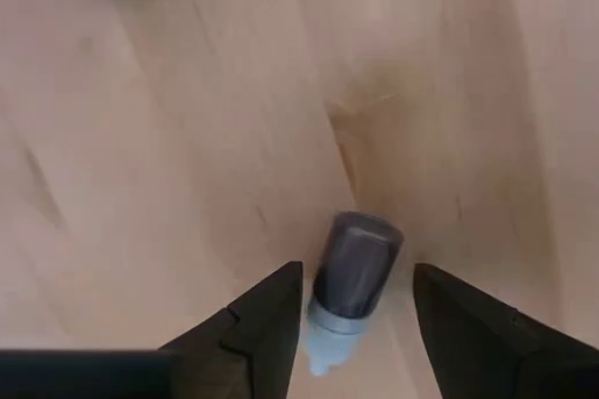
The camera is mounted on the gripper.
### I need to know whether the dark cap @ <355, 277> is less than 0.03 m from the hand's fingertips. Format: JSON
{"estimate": true}

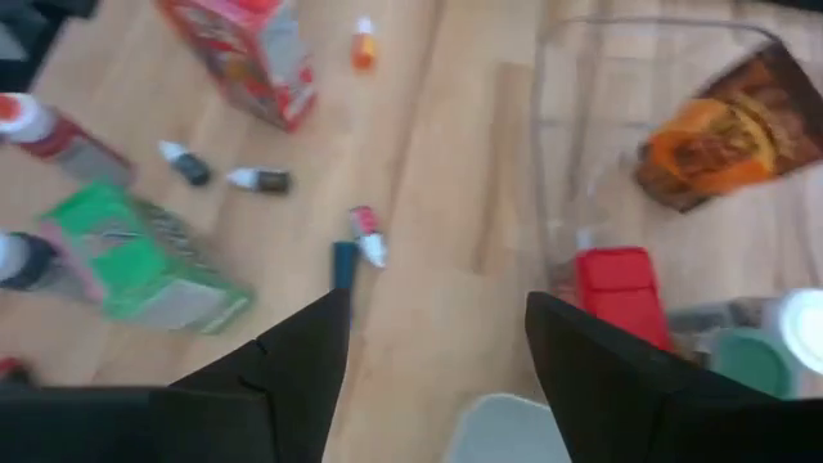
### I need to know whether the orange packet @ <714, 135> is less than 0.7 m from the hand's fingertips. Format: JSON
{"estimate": true}

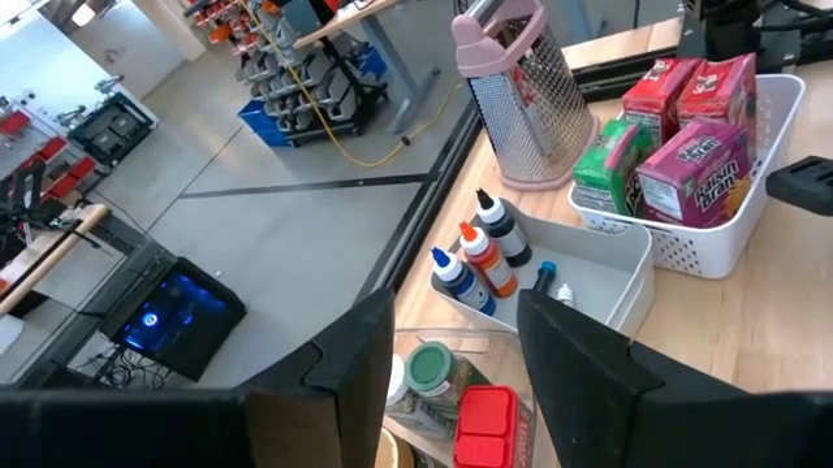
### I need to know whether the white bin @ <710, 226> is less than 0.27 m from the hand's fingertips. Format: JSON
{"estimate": false}

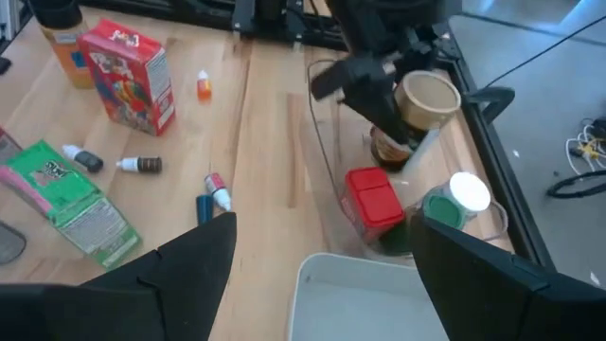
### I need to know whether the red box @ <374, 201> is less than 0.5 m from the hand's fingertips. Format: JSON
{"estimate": true}

